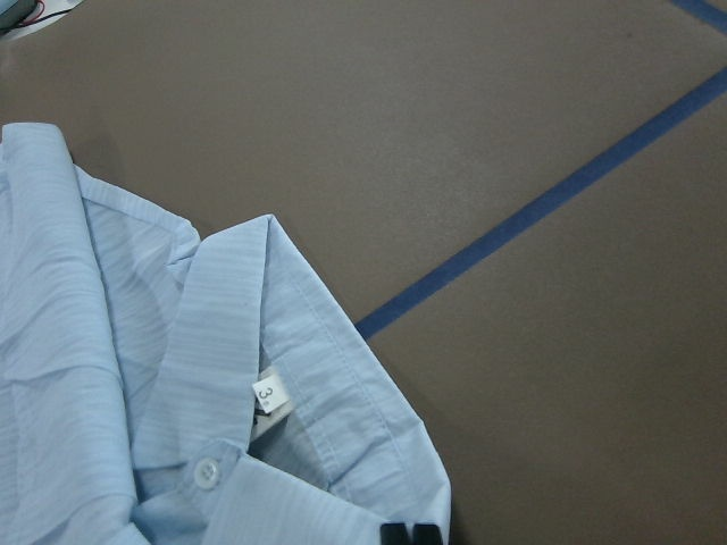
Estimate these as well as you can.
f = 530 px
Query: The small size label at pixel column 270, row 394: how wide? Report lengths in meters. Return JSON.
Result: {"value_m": 0.012}
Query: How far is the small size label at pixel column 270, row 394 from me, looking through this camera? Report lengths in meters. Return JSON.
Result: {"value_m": 0.224}
